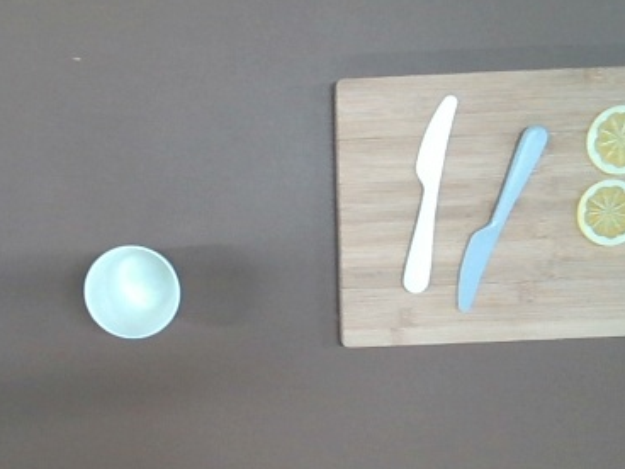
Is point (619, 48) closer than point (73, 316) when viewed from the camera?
No

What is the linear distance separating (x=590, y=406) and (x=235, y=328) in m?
0.343

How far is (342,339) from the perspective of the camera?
0.610 m

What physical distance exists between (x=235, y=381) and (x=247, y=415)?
0.114 ft

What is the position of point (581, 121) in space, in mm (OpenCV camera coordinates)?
(233, -97, 617)

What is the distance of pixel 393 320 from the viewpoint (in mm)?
606

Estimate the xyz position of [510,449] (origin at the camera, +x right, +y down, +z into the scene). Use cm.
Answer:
(18.7, 20.5, 63.4)

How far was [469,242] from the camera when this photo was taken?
60.9 cm

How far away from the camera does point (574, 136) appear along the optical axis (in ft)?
2.023

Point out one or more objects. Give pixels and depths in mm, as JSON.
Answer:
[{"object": "wooden cutting board", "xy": [532, 310], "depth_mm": 621}]

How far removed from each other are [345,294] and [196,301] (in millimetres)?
137

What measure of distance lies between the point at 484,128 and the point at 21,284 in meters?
0.441

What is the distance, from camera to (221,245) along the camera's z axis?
1.963ft

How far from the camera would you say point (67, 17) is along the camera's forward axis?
0.575 meters

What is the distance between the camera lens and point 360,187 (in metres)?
0.597

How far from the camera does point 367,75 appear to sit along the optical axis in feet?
1.985
